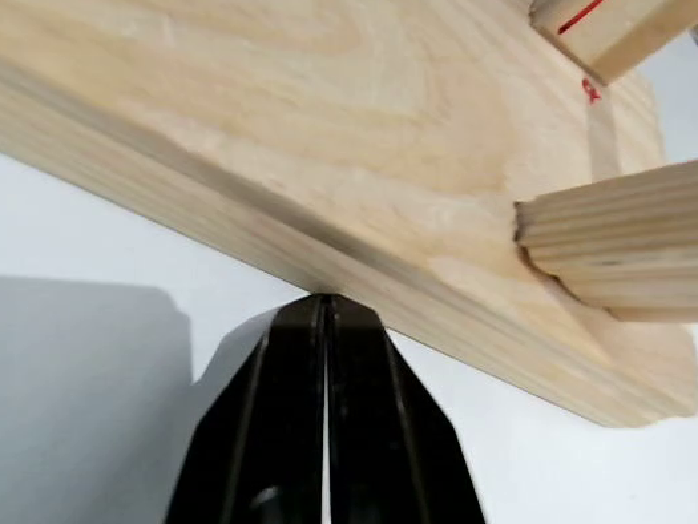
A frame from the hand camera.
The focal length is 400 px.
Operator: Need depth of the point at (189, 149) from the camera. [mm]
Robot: 65
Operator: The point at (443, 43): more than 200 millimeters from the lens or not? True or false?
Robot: False.
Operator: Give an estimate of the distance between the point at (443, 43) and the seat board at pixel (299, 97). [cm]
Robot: 5.5
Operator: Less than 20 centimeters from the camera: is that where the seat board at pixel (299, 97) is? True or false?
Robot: True.
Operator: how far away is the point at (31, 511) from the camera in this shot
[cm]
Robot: 5.6
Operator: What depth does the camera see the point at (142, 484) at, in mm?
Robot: 65
